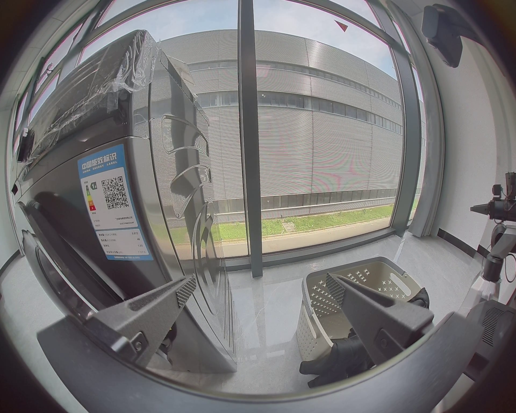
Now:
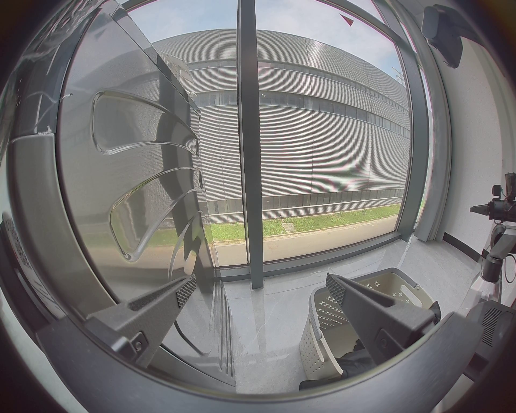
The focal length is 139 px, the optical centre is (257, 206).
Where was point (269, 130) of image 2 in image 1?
[269, 130]
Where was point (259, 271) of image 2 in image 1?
[258, 262]
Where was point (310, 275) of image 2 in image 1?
[306, 266]
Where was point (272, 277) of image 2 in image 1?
[271, 267]
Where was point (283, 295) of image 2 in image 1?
[281, 283]
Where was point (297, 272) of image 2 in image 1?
[294, 263]
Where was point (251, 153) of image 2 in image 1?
[252, 154]
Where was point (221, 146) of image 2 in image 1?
[224, 147]
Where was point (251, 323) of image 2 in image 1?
[251, 307]
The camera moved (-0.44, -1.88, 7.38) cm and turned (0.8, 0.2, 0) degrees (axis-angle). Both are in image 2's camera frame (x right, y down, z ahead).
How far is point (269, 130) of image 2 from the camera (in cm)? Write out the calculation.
Match in image 1: (269, 130)
Lens distortion: too large to triangulate
Estimated depth ≈ 61.8 cm
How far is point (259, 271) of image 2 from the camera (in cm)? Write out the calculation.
Match in image 1: (258, 262)
Lens distortion: small
With the camera's turn undone = (258, 262) rotated by (-0.8, -0.2, 0) degrees = (258, 264)
Disparity in y = 264 - 271 = -7 px, too small to triangulate
Estimated depth ≈ 69.0 cm
